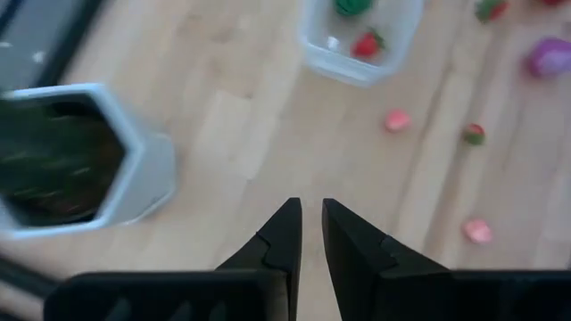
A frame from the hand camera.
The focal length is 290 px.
### To group a napkin with the watermelon ball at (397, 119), which side of the photo, right or left, should it be placed on?
Options: left | right
right

### Which direction, left or right, would a camera pan that heads toward the watermelon ball?
Options: left | right
right

